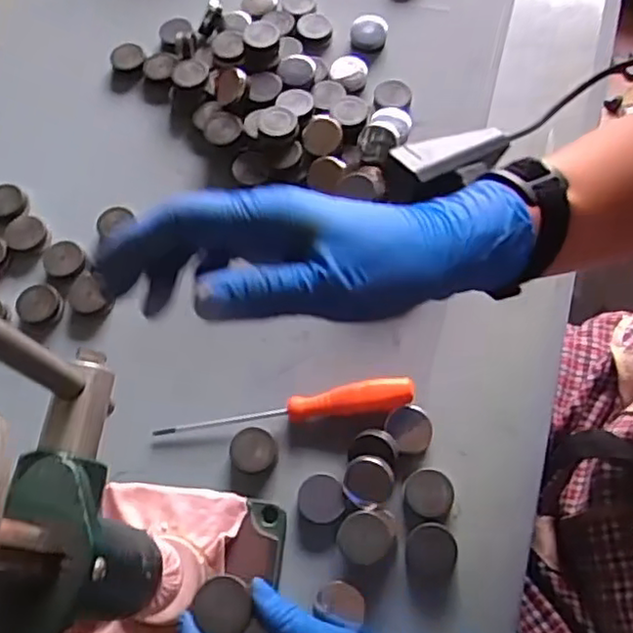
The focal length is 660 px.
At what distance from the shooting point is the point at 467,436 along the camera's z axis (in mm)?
468

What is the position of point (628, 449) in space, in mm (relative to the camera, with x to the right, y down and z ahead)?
(212, 91, 444)

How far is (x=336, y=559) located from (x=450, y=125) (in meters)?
0.382

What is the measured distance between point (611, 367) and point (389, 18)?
1.280 ft

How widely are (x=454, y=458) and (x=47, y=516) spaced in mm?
295

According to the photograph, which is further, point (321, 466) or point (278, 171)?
point (278, 171)

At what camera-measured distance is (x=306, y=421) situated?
0.473 m

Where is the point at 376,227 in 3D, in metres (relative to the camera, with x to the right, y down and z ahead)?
(0.025, -0.038, 0.277)

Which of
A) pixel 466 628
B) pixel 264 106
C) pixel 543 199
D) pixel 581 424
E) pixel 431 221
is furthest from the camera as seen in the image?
pixel 264 106

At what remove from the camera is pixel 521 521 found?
456mm

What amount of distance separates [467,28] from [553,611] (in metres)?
0.514

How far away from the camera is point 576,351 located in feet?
1.801

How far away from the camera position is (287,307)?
265mm

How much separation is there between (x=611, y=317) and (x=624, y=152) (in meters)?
0.261

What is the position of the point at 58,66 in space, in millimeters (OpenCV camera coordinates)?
(-252, -243, 643)

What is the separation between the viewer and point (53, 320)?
527 millimetres

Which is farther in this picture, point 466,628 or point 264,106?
point 264,106

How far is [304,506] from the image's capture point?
44.9cm

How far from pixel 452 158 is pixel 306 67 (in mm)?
290

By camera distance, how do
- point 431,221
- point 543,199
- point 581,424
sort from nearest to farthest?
point 431,221 < point 543,199 < point 581,424

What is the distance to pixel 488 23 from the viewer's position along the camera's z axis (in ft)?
2.079

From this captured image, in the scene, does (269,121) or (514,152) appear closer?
(269,121)

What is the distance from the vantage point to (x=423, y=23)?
64.2 cm
